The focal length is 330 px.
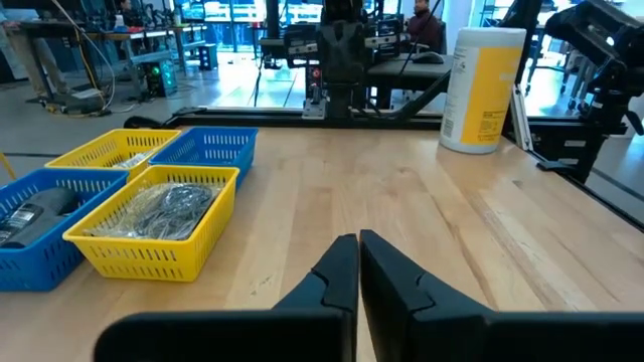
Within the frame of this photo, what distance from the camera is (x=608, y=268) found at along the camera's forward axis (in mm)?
325

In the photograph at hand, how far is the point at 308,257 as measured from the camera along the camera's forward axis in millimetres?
342

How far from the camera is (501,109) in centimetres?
56.9

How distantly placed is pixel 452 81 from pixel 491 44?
8.6 centimetres

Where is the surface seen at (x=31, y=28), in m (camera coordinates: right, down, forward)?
(-3.023, -1.609, 3.334)

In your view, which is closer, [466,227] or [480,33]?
[466,227]

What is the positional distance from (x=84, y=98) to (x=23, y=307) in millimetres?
4349

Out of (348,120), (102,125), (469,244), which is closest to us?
(469,244)

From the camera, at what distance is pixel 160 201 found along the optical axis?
0.356 m

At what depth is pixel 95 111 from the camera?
12.284ft

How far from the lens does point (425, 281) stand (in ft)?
0.232

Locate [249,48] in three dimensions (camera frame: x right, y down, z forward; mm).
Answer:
(-1002, -1798, 4298)

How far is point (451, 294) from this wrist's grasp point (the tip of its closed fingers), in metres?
0.047

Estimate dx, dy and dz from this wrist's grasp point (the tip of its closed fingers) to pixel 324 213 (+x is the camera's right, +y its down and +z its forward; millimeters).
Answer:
(-10, 18, 306)

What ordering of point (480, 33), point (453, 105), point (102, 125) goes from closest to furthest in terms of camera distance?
point (480, 33) < point (453, 105) < point (102, 125)

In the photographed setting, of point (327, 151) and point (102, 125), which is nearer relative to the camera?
point (327, 151)

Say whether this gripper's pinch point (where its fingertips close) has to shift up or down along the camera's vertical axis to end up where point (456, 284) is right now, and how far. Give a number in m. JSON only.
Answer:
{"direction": "down", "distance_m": 0.076}

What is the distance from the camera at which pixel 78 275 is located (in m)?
0.316

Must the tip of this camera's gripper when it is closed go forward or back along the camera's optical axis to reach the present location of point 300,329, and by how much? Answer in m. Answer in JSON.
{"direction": "back", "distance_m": 0.074}

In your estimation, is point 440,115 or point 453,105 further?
point 440,115

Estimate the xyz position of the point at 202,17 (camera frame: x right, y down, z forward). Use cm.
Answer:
(-154.1, -211.0, 408.5)

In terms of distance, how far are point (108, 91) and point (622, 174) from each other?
5.222 metres

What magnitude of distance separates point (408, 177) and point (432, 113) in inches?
12.99

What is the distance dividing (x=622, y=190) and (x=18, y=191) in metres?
3.076

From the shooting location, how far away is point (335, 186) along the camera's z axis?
1.573 ft

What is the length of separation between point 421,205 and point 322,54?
0.275m

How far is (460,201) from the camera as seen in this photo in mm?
444
